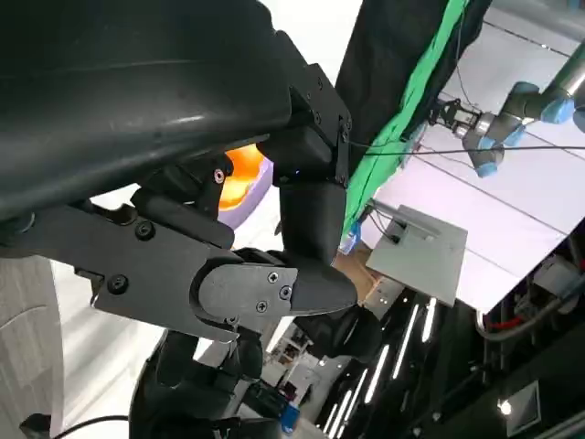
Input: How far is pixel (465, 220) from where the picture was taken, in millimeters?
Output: 2147mm
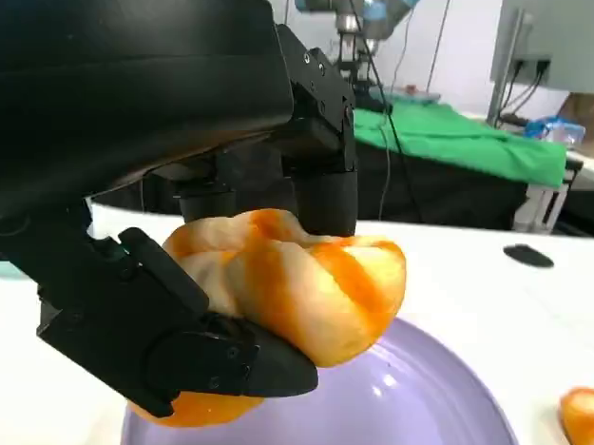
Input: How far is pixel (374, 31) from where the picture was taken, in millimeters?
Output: 1111mm
